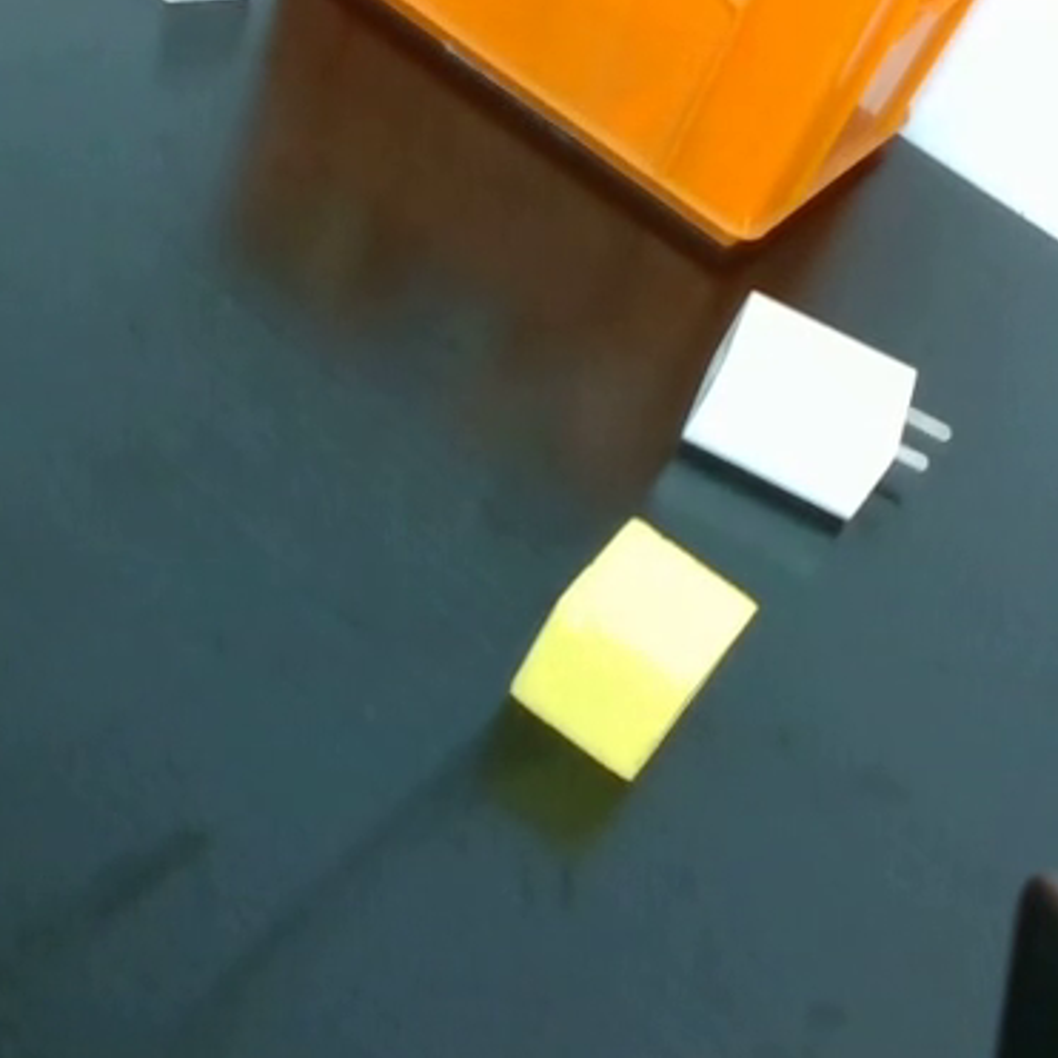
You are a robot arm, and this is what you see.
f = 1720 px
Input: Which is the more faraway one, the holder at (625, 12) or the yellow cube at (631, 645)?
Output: That's the holder.
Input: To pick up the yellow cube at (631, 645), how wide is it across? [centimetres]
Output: roughly 3.7 centimetres
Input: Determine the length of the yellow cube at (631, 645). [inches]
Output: close to 2.0 inches
